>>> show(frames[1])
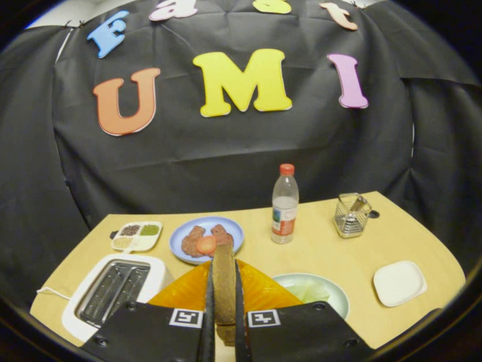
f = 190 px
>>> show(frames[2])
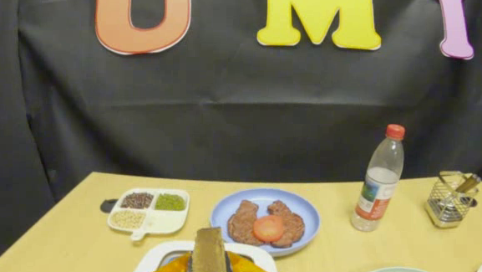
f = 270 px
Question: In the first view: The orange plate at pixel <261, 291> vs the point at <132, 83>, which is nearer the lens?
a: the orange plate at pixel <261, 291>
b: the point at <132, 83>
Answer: a

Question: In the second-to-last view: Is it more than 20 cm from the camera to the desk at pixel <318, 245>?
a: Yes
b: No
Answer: a

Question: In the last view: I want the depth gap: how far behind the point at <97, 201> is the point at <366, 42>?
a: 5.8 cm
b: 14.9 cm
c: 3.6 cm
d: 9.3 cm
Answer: b

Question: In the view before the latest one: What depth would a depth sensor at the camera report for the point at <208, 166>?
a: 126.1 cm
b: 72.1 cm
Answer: b

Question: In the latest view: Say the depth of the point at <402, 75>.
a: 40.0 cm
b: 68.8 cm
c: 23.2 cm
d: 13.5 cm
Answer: b

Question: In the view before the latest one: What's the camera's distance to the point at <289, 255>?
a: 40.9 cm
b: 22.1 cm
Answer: a

